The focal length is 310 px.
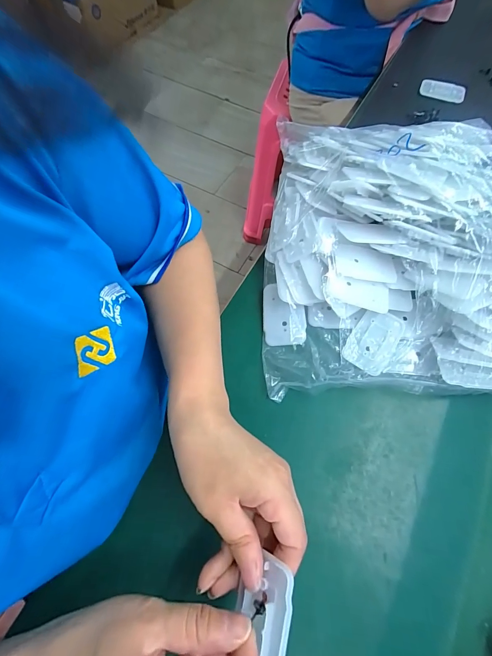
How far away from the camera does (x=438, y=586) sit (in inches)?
9.72

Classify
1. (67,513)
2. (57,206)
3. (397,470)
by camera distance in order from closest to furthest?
1. (57,206)
2. (67,513)
3. (397,470)

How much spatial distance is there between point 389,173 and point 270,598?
370mm

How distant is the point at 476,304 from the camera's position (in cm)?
27.6

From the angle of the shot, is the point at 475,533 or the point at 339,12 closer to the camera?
the point at 475,533

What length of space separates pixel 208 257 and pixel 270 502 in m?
0.21

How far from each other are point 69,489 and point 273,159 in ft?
3.06

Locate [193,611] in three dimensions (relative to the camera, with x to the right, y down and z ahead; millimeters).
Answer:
(-29, 162, 188)

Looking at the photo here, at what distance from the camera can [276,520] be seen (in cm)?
19.3

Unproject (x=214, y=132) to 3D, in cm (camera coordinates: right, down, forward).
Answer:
(-14.6, -96.0, 149.5)

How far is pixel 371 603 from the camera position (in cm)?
24.7

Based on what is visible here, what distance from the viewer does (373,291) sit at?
12.66 inches

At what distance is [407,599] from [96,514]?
245 millimetres

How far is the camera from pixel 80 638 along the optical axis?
0.580 ft

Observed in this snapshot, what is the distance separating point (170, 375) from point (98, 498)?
0.09 meters

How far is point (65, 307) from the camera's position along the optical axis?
0.571ft

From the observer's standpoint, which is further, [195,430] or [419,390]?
[419,390]

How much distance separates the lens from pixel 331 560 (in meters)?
0.26

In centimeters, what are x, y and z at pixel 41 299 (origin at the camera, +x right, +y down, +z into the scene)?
(-10.0, -1.5, 16.1)

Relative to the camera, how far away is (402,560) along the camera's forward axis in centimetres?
25.5

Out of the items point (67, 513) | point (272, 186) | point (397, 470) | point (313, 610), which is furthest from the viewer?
point (272, 186)

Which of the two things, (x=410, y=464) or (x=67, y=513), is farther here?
(x=410, y=464)

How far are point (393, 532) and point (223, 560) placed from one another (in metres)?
0.15
